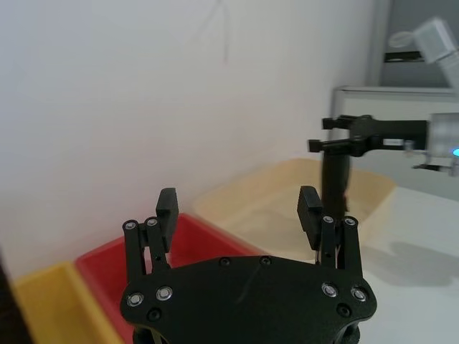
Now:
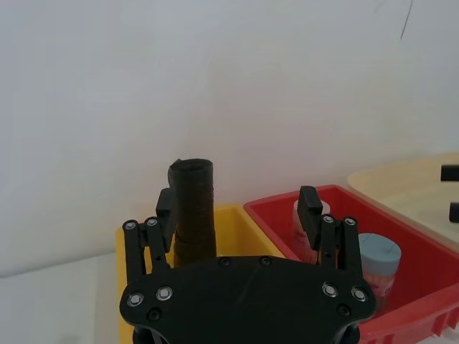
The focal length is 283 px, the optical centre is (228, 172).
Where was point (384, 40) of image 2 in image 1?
[208, 68]
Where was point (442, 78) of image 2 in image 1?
[268, 101]
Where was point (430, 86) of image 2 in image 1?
[259, 108]
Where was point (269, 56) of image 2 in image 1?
[78, 88]
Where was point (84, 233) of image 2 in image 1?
out of view
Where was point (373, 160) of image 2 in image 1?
[221, 181]
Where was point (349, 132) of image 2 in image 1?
[191, 157]
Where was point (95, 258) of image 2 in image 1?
out of view
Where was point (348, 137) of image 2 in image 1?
[191, 163]
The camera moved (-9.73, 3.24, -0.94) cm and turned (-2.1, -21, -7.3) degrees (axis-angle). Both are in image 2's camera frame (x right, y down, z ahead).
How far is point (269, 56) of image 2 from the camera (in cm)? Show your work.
Same point in image 1: (78, 88)
Lens distortion: small
With the camera's turn undone = (78, 88) rotated by (2.1, 21, 7.3) degrees = (203, 76)
Shift in x = 203 - 269 = -66 px
Pixels from centre = 203 - 228 = -25 px
Depth = (focal length * move right - pixels from centre * move ahead) / shift = (283 * (-9.73) - (-25) * (-0.94)) / (-66) = (-2753.59 - 23.5) / (-66) = -2777.09 / (-66) = 42.1 cm
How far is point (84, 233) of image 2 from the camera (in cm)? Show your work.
Same point in image 1: out of view, so can't triangulate
Estimated depth ≈ 42.3 cm
